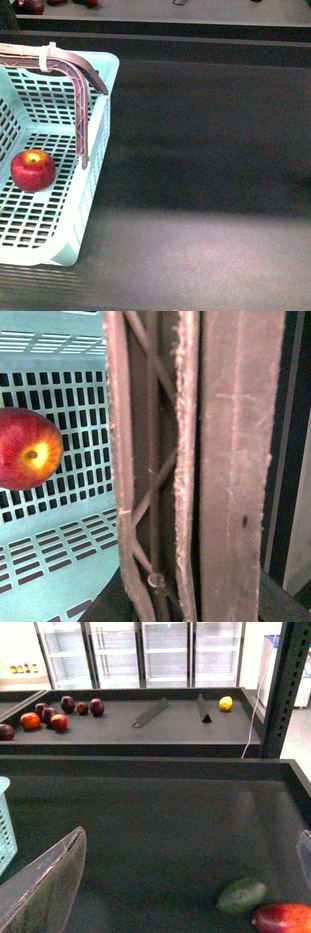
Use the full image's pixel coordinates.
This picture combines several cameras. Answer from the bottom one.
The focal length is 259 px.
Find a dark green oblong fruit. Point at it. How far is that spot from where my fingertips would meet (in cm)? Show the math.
Where the fingertips would meet: pixel (191, 838), depth ≈ 10.0 cm
Dark green oblong fruit: pixel (242, 895), depth ≈ 45.9 cm
Ahead = object depth - fingertip depth = 45.9 - 10.0 = 35.9 cm
Right of the fingertips ≈ 12.0 cm
Down from the fingertips ≈ 18.3 cm
Distance = √(ahead² + right² + down²) = √(35.9² + 12.0² + 18.3²) = 42.0 cm
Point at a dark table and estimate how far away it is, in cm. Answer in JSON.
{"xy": [177, 822], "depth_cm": 68.2}
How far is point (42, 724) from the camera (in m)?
1.283
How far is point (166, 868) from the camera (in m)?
0.561
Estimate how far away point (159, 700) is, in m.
1.539
